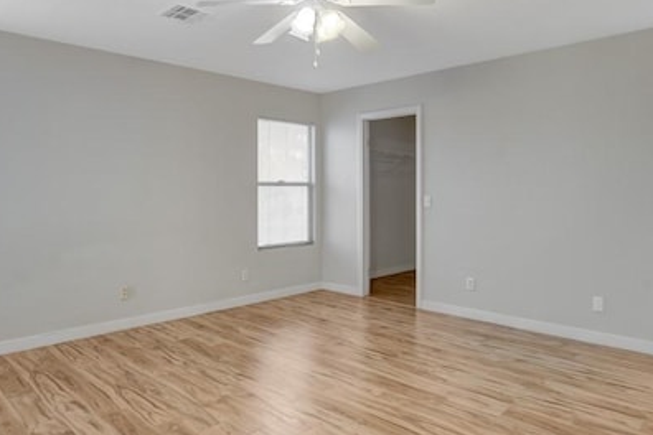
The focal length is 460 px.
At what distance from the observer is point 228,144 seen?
5.07m

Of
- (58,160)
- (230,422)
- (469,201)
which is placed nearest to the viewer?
(230,422)

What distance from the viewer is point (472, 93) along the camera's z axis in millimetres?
4661

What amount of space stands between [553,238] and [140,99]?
4082 mm

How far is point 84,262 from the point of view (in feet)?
13.3

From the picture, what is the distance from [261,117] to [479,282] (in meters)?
3.05

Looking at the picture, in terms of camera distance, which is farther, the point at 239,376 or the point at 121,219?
the point at 121,219

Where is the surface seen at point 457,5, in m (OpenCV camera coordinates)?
(0.89, -1.45, 3.13)

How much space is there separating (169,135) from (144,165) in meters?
0.41

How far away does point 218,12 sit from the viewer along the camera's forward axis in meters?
3.18

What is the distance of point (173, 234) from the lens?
4652 mm

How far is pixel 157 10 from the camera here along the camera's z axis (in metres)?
3.16

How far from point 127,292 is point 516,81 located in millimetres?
4217

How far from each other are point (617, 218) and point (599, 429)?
77.9 inches

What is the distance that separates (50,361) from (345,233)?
11.4 ft

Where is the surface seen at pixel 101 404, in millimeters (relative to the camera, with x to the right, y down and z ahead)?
(-1389, 1150, 2785)

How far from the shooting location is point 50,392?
2931 millimetres

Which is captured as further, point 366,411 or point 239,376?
point 239,376

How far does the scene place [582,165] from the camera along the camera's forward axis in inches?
159

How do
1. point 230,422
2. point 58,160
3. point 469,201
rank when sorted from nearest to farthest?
point 230,422 < point 58,160 < point 469,201

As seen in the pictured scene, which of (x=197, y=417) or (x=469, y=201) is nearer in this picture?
(x=197, y=417)

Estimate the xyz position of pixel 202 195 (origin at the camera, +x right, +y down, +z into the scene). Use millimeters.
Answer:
(-1347, -243, 4868)

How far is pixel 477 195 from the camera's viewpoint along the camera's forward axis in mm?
4680
